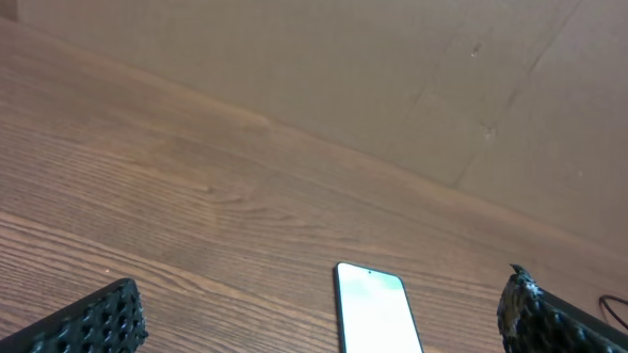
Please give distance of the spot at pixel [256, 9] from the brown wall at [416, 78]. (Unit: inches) 11.0 inches
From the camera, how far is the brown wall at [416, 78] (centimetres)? 57.2 centimetres
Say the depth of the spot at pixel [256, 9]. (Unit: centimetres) 53.5 centimetres
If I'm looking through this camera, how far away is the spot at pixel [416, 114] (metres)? 0.599 metres
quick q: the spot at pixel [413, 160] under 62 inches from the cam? Yes
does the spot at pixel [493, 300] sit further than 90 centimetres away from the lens No
